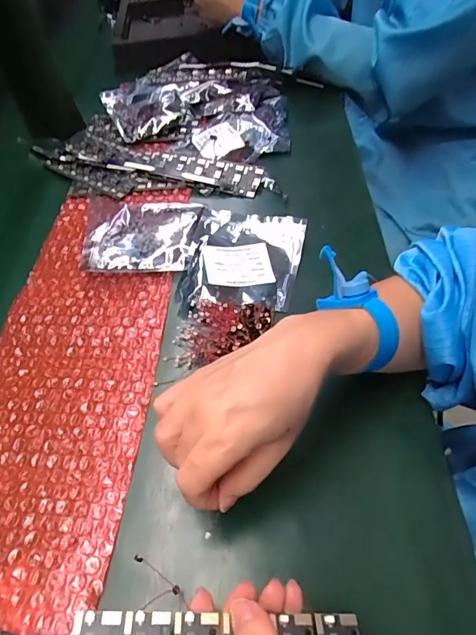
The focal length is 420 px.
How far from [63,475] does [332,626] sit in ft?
0.606

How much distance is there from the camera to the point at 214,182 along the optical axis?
18.36 inches

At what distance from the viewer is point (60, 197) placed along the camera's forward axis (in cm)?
47.5

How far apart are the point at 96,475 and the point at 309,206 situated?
320mm

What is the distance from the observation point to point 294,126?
54.0 cm

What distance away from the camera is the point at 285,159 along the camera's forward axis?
493 millimetres

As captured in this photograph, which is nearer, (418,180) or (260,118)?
(260,118)

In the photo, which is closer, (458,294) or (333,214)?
(458,294)

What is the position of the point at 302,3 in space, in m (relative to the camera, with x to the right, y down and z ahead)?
(0.078, -0.385, 0.566)

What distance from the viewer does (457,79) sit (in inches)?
24.43

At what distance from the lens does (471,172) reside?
0.737 m

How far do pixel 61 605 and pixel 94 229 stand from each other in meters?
0.314

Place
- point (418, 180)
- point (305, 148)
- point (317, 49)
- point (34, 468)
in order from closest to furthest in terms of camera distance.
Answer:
point (34, 468), point (305, 148), point (317, 49), point (418, 180)

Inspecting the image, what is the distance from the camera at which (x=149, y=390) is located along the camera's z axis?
0.310 m

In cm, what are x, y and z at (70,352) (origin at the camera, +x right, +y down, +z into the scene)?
(-13.6, 2.9, 33.5)

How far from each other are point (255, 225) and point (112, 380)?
7.65 inches

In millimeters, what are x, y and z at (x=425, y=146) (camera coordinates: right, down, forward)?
(304, -274, 729)

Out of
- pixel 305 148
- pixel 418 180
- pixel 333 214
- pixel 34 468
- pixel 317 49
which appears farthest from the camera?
pixel 418 180

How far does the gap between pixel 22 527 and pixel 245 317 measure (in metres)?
0.213

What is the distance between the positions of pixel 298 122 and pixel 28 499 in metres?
0.506

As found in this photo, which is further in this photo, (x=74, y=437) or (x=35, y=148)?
(x=35, y=148)

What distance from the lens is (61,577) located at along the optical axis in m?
0.223

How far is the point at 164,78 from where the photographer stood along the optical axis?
60.6cm
